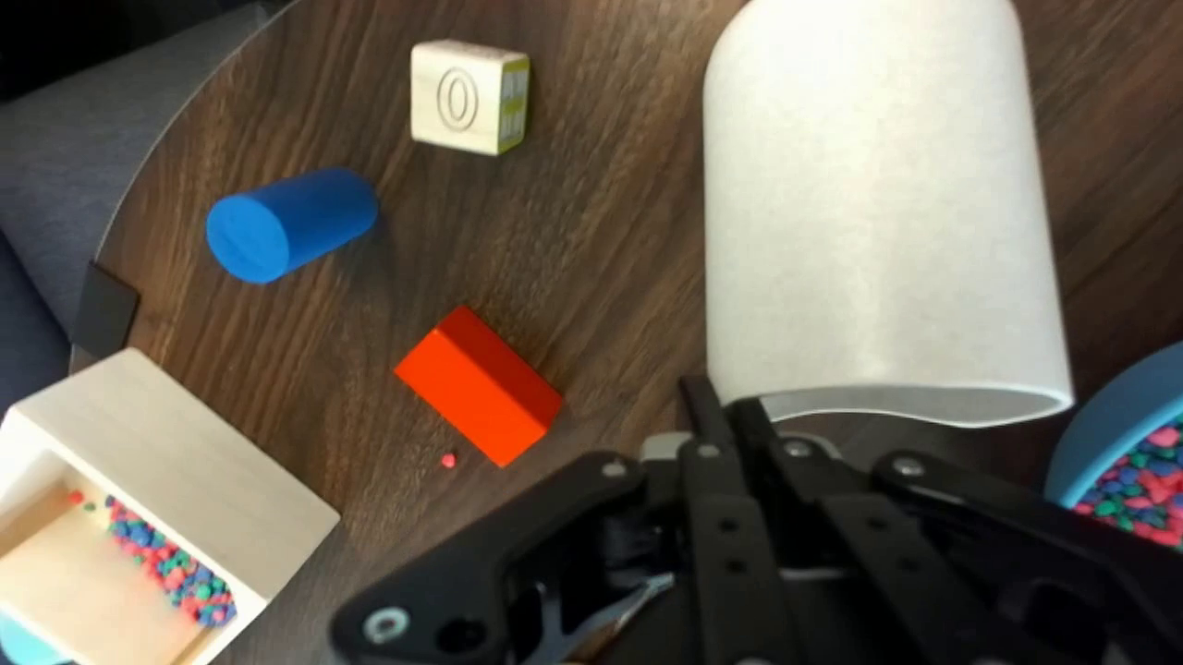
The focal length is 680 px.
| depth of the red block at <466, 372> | 263 millimetres. |
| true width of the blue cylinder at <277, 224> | 29 millimetres. |
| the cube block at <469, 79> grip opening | 39 millimetres. |
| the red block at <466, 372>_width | 38 millimetres. |
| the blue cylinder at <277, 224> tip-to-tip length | 64 millimetres. |
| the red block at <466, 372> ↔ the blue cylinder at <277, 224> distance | 85 millimetres. |
